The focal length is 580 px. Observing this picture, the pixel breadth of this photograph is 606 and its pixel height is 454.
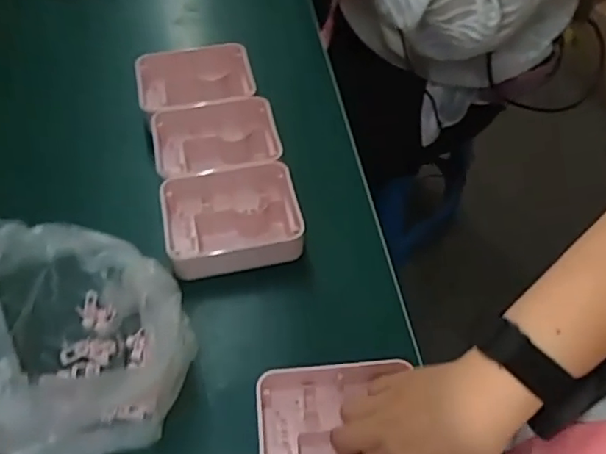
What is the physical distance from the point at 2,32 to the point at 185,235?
70.3 centimetres

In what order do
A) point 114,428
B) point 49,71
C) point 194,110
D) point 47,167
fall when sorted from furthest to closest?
point 47,167
point 49,71
point 194,110
point 114,428

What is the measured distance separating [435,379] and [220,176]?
1.034 feet

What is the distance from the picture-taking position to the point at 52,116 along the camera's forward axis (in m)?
1.154

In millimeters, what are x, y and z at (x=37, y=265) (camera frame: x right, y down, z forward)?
(-217, 31, 472)

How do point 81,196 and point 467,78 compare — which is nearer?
point 467,78

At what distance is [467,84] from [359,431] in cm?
66.2

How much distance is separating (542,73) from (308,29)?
0.377 metres

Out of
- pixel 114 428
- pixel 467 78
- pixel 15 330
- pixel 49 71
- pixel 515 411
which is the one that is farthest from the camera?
pixel 49 71

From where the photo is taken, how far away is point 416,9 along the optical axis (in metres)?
0.726

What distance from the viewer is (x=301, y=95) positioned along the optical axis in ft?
2.782

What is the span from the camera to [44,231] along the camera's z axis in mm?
464

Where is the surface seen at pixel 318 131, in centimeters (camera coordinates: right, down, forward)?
(2.3, -13.6, 82.4)

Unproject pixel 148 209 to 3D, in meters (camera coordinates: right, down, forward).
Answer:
(-0.348, -0.039, 1.299)

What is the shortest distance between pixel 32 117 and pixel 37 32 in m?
0.176

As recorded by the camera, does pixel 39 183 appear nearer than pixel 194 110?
No

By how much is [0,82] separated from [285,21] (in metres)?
0.577

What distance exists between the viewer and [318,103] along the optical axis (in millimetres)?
847

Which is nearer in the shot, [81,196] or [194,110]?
[194,110]

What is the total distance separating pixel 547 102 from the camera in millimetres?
1525

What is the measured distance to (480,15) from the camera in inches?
28.86

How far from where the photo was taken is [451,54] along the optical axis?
2.631ft

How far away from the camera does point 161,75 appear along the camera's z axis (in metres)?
0.667
